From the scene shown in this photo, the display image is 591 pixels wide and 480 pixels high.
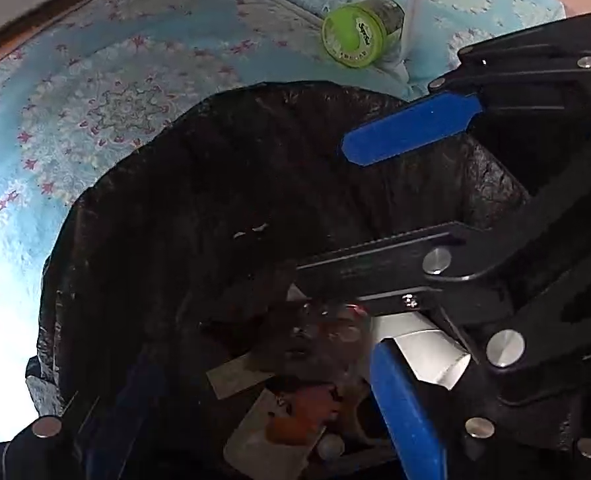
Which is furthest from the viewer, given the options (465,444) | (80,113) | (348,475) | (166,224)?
(80,113)

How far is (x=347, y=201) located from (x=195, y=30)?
1.067 feet

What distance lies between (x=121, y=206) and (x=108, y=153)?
21.9cm

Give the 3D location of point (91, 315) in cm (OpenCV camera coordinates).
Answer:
(-7.2, 2.7, 13.0)

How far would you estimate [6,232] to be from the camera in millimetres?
286

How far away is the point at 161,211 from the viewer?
167 millimetres

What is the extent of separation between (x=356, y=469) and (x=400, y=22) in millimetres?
440

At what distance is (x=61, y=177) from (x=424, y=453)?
0.349 m

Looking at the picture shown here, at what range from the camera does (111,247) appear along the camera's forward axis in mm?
139

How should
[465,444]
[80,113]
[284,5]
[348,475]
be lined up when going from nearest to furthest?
[465,444] → [348,475] → [80,113] → [284,5]

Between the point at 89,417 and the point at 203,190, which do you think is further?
the point at 203,190

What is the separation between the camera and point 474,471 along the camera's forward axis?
6.1 cm

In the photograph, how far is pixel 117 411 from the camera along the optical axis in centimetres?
8.4

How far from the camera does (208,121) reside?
16.5cm

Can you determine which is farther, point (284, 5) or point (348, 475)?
point (284, 5)

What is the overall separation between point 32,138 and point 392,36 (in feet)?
1.274

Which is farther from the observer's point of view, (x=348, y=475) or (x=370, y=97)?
(x=348, y=475)

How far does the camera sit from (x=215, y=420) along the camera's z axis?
0.239 meters

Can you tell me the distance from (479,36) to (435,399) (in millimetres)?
564

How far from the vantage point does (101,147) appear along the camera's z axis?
32.9 centimetres

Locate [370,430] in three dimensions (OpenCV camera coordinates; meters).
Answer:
(0.052, 0.127, 0.247)

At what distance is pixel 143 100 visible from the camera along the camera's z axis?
35.6cm

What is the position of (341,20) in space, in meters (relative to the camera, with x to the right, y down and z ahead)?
(0.053, -0.232, 0.383)
